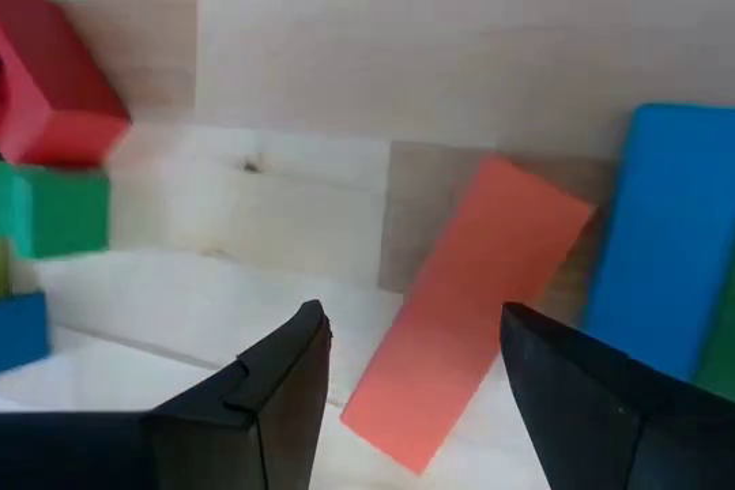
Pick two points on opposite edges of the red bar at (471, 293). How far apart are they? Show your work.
Actual span: about 8.9 cm
Endpoints: (376, 446), (543, 180)
Apparent span = sqrt((543 - 376)^2 + (446 - 180)^2) = 314 px
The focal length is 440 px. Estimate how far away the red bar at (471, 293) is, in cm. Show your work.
Depth = focal length * actual span / apparent span = 440 * 8.9 / 314 = 12.5 cm
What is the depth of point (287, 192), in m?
0.147
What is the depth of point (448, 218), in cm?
13.1
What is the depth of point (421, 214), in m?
0.133
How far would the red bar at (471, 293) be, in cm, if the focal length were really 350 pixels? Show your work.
Depth = focal length * actual span / apparent span = 350 * 8.9 / 314 = 9.9 cm
